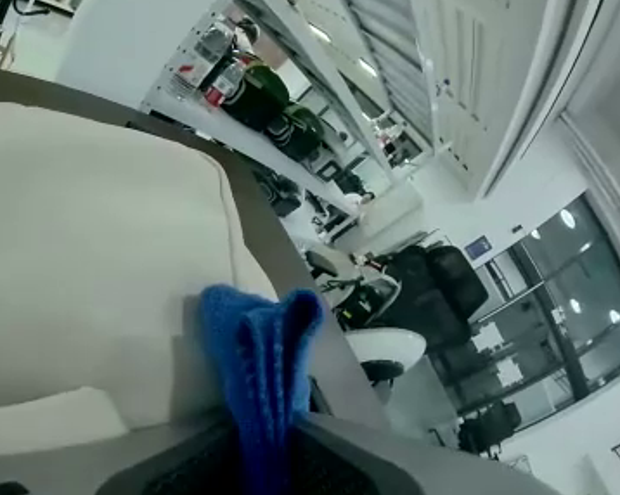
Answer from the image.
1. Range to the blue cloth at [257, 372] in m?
That's 0.08 m.
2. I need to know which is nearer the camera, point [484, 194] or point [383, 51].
Point [383, 51] is closer.
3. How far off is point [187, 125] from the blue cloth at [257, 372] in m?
I'd say 0.90 m.
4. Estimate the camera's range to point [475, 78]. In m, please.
Approximately 2.46 m.
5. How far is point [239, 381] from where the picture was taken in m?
Close to 0.08 m.
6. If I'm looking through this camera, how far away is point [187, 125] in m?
0.77 m from the camera.
